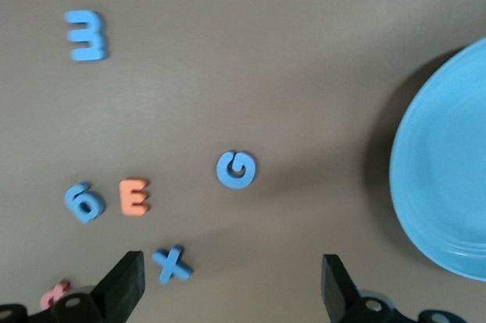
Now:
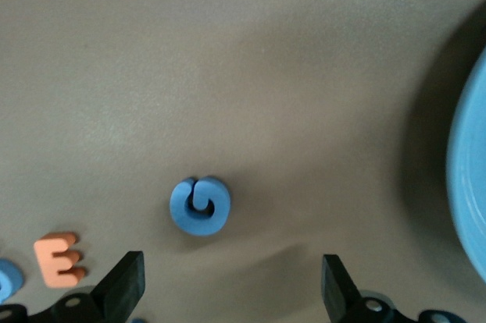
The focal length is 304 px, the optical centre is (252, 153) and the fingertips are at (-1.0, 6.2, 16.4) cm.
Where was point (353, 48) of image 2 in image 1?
[344, 83]
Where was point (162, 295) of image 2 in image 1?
[198, 229]
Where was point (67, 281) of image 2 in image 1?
[137, 210]
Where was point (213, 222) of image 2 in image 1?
[243, 180]
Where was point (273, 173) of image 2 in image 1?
[286, 154]
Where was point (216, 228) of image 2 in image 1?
[245, 185]
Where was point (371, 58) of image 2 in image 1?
[354, 91]
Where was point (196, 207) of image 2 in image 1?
[234, 169]
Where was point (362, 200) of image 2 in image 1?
[339, 179]
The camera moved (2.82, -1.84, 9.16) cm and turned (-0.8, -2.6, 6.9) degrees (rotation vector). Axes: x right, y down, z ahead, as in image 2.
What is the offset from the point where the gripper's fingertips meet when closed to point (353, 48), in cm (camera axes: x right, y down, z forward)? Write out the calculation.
Same point in image 1: (344, 83)
Lens distortion: small, but the parallax is too slight for a reliable depth
Depth by eye ≈ 14.6 cm
Right of the camera = (x − centre x) × depth / focal length = (353 − 252) × 14.6 / 304 = 4.9 cm
Down from the camera = (y − centre y) × depth / focal length = (48 − 153) × 14.6 / 304 = -5.0 cm
Offset = (right, down, depth) − fingertips = (4.9, -5.0, 14.6) − (-1.0, 6.2, 16.4) = (5.9, -11.2, -1.8) cm
Would the fingertips close on that exact spot? no
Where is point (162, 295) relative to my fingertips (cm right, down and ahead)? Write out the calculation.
Same point in image 1: (198, 229)
Lens distortion: small
Corrected for the turn = (198, 229) rotated by (0.8, 2.6, -6.9) degrees = (221, 229)
Disparity in y = 229 − 295 = -66 px
Pixels from centre = 229 − 153 = 76 px
Depth = (focal length × move down − pixels from centre × move ahead) / disparity = (304 × (-1.84) − 76 × 9.16) / (-66) = (-559.36 − 696.16) / (-66) = -1255.52 / (-66) = 19.0 cm
Right of the camera = (x − centre x) × depth / focal length = (162 − 252) × 19.0 / 304 = -5.6 cm
Down from the camera = (y − centre y) × depth / focal length = (295 − 153) × 19.0 / 304 = 8.9 cm
Offset = (right, down, depth) − fingertips = (-5.6, 8.9, 19.0) − (-1.0, 6.2, 16.4) = (-4.6, 2.7, 2.6) cm
Would the fingertips close on that exact spot? no
